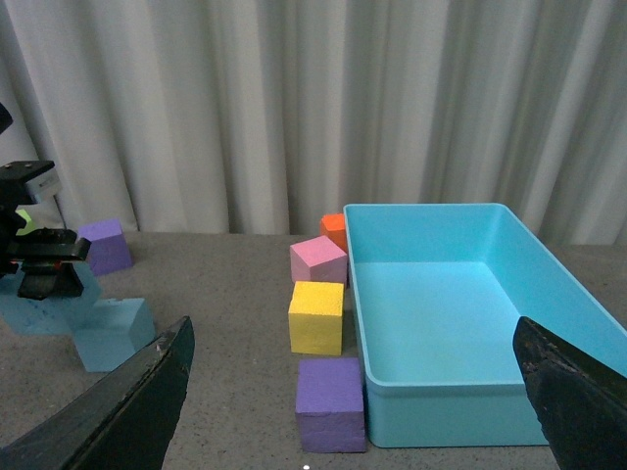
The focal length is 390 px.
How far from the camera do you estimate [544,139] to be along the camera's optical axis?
63.5 cm

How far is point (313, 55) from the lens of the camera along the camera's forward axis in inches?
23.78

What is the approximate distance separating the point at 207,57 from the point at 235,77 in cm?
5.1

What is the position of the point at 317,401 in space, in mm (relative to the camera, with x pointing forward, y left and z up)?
(334, -3, -140)

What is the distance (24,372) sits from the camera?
44.0 cm

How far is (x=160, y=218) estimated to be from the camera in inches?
28.52

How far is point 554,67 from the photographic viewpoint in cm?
59.9

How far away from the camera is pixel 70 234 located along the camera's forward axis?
13.32 inches

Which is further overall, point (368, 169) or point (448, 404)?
point (368, 169)

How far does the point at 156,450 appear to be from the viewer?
8.1cm

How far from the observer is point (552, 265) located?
452 mm

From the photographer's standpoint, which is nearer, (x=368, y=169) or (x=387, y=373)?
(x=387, y=373)

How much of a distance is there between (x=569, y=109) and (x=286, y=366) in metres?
0.565

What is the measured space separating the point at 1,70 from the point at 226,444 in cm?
65.1

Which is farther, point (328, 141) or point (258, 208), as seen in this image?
point (258, 208)

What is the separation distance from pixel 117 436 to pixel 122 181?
2.299 ft

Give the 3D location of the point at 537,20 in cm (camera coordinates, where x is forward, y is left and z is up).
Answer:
(54.1, -31.3, 30.8)

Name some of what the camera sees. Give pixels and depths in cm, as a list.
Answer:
- turquoise bin (441, 411): 32.3 cm
